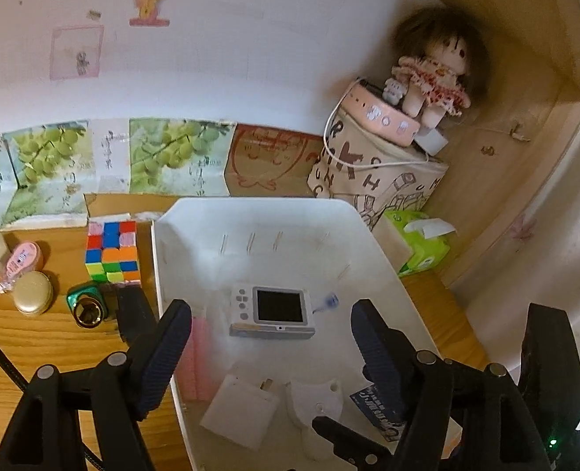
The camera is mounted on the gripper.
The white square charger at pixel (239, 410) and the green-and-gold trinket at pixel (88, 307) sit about 0.162 m from each other.
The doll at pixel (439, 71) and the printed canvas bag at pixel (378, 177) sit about 0.205 m from each other.
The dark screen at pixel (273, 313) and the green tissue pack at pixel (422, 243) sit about 0.267 m from each other.
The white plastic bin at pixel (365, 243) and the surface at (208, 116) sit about 0.277 m from each other.
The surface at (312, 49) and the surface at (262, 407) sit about 0.440 m from each other.
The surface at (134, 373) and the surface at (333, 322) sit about 0.286 m from each other.
